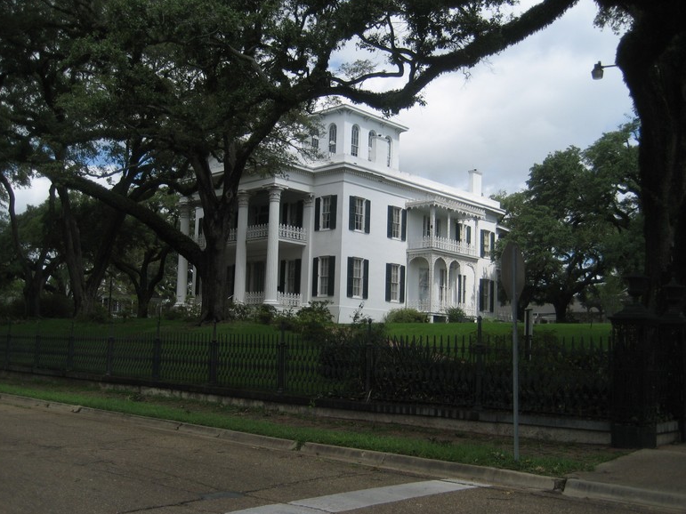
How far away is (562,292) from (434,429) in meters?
36.3

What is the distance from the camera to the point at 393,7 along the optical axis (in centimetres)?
1387

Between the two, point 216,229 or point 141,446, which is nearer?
point 141,446

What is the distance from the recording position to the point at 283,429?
476 inches

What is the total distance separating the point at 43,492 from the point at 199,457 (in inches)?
116

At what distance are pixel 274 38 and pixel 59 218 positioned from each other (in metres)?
30.3

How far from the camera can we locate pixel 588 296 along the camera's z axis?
51.5 m

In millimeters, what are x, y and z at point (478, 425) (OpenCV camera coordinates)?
(2242, 2795, 11681)

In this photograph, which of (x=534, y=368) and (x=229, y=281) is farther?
(x=229, y=281)

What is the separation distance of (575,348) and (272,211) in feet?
90.0

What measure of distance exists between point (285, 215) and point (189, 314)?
8441mm

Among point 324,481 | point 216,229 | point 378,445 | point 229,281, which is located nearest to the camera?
point 324,481

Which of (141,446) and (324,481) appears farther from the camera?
(141,446)

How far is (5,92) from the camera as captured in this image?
31948 mm

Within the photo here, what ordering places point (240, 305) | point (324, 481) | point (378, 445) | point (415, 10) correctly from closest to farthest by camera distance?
point (324, 481)
point (378, 445)
point (415, 10)
point (240, 305)

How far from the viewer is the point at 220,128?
1843cm

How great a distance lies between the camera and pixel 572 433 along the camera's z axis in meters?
10.6

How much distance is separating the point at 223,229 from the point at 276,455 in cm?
1820

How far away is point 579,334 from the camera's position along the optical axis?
22258 millimetres

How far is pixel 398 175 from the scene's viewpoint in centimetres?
4032

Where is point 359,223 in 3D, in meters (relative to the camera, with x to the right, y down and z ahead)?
(0.92, -1.81, 38.19)

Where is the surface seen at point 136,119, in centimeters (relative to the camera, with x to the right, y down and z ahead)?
(-706, -470, 2416)

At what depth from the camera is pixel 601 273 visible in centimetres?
4440
